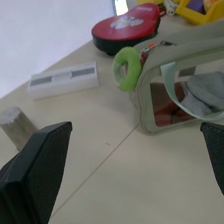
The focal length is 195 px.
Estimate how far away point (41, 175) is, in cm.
6.8
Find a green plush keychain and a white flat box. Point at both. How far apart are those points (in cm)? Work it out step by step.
Green plush keychain: pixel (127, 68), depth ≈ 30.8 cm
White flat box: pixel (63, 79), depth ≈ 49.3 cm
Gap in the image plane ≈ 15.5 cm
Depth gap = 49.3 - 30.8 = 18.5 cm
Total distance = √(gap in the image plane² + depth gap²) = √(15.5² + 18.5²) = 24.1 cm
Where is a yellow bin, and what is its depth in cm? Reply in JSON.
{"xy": [206, 7], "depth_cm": 59.2}
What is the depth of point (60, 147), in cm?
8.6
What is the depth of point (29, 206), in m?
0.062
